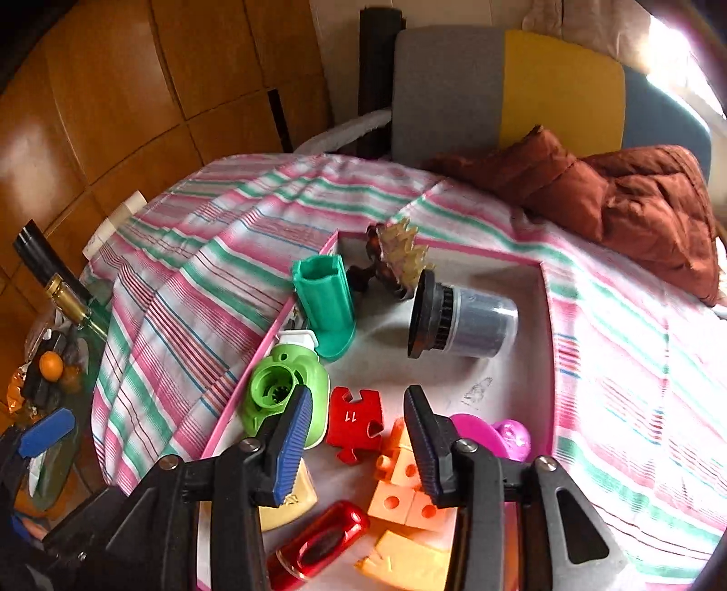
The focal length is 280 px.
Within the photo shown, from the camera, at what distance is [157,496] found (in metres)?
0.048

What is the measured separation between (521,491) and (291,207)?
384 millimetres

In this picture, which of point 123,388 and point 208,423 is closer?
point 208,423

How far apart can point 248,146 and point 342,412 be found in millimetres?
1112

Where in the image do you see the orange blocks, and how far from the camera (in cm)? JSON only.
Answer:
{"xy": [405, 482], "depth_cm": 12.3}

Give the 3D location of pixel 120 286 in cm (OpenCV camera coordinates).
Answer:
(-37.8, -5.0, 32.4)

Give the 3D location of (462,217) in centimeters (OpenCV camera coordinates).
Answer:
(12.0, -11.5, 29.0)

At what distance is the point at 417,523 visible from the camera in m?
0.108

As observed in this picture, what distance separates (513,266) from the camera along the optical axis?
0.672 ft

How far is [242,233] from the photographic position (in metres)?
0.339

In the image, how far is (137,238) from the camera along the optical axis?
443 mm

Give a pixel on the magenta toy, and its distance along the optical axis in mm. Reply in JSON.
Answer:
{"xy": [495, 435], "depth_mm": 106}

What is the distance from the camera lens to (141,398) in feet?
0.665

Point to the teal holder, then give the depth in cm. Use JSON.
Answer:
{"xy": [325, 307], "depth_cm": 19.0}

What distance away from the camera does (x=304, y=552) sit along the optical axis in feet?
0.340

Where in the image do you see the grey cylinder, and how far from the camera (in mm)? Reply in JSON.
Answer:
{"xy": [463, 324], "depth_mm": 154}

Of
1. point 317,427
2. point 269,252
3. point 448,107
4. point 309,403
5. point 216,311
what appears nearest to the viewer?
point 309,403

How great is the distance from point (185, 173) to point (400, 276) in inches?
37.15

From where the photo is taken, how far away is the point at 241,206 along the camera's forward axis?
1.304ft

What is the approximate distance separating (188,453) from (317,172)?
16.77 inches

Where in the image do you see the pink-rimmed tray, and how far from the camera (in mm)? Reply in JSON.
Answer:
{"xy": [548, 345], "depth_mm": 153}

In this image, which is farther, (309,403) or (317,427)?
(317,427)

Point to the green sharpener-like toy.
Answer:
(283, 400)
